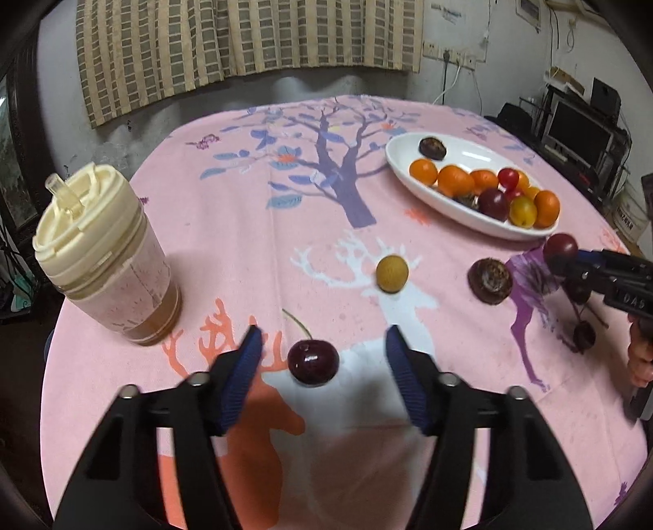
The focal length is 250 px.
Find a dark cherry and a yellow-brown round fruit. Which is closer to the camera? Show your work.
Dark cherry: at (314, 361), depth ~ 13.0 cm
Yellow-brown round fruit: at (393, 267), depth ~ 17.8 cm
Comparison: 13.0 < 17.8
Answer: dark cherry
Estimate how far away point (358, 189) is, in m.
0.275
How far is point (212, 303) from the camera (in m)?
0.178
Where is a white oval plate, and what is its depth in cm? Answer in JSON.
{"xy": [468, 155], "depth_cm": 33.9}
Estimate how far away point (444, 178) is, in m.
0.238
